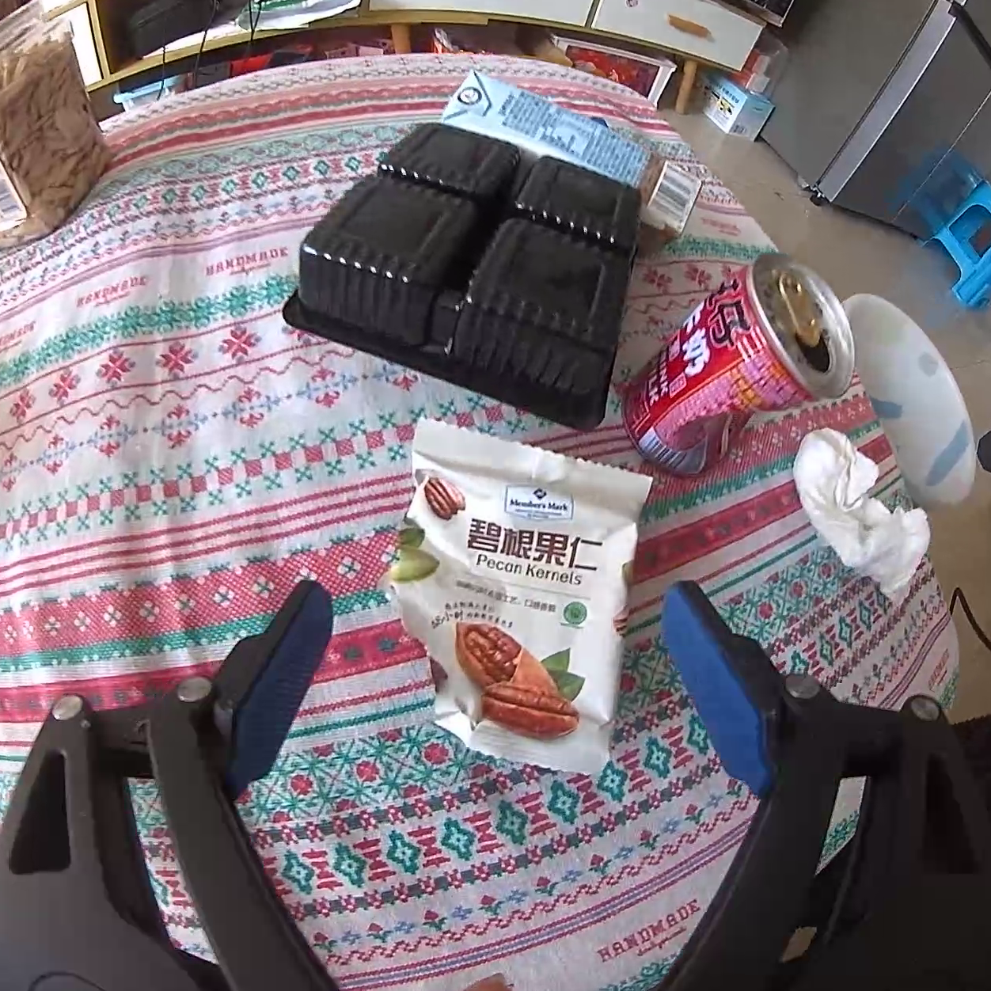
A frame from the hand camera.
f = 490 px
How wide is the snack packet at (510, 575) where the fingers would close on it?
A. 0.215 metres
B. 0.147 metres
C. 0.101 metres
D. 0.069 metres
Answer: D.
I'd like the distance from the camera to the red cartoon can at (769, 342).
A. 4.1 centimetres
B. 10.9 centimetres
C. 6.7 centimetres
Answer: B.
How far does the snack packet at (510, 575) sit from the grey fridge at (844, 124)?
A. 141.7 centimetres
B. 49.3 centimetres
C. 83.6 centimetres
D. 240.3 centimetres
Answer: A.
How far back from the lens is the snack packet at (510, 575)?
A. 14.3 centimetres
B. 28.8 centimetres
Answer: A.
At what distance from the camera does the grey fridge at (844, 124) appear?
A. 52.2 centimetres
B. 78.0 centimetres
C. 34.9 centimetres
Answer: B.
